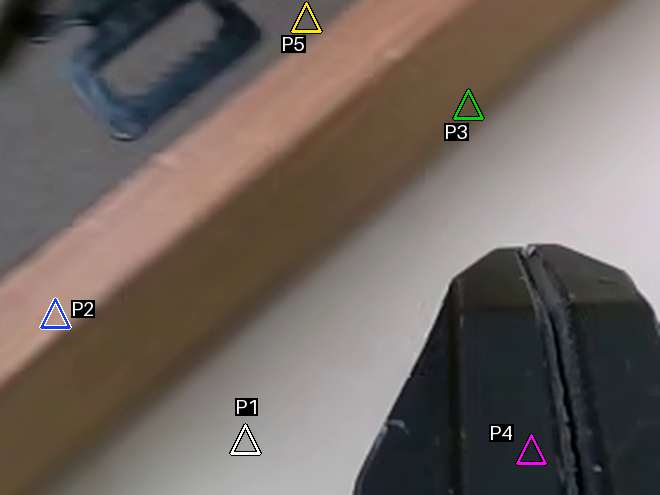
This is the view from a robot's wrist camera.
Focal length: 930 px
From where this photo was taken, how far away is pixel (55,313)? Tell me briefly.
10.6 centimeters, roughly.
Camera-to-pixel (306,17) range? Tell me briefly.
It's roughly 11.5 centimeters from the lens.
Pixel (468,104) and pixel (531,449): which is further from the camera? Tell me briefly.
Pixel (468,104) sits farther back.
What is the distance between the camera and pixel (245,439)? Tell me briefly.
11.5 centimeters or so.
